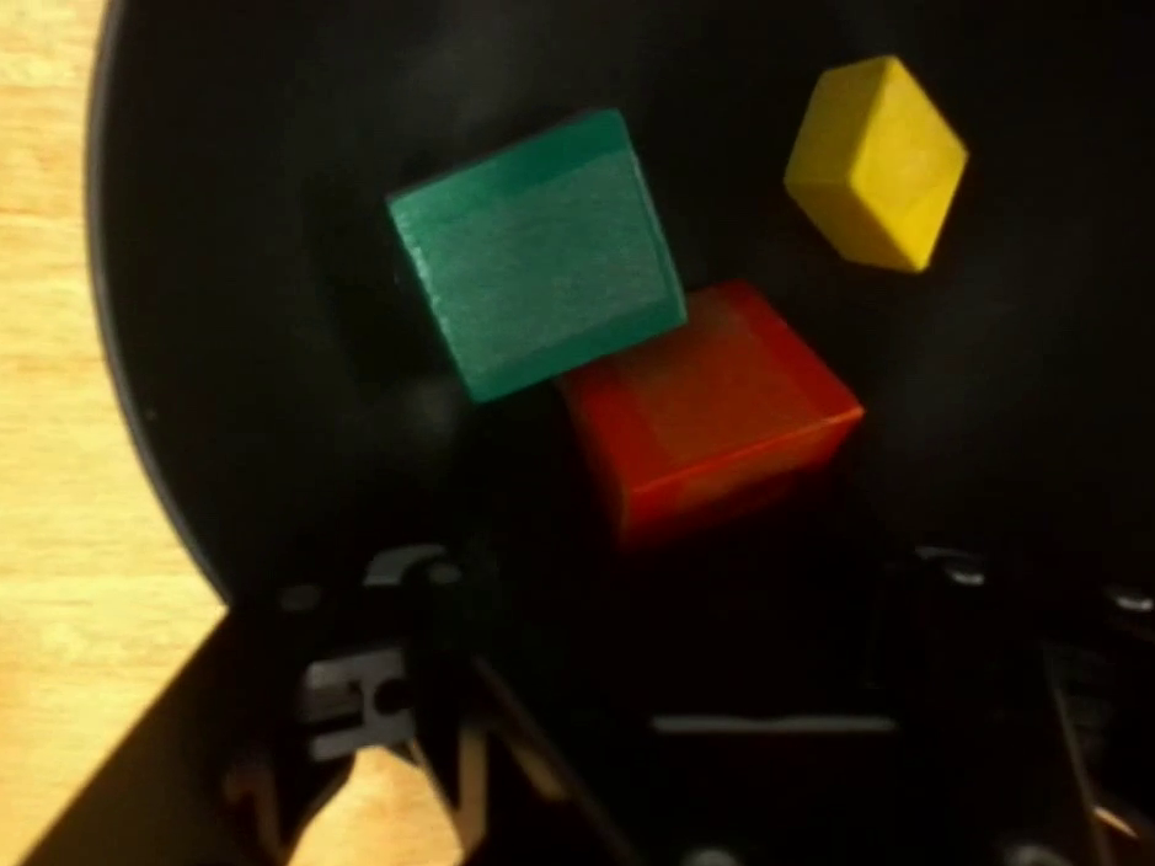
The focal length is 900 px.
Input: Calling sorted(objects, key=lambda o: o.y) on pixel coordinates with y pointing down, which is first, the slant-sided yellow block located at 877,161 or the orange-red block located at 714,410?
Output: The slant-sided yellow block.
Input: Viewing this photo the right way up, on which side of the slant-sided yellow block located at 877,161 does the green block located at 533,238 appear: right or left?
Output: Left.
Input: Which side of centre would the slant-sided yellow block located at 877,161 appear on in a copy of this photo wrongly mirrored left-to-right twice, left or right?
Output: Right.
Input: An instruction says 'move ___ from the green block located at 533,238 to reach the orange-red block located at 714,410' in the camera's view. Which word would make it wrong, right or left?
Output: Left.
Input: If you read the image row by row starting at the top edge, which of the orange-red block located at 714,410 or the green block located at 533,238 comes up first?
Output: The green block.
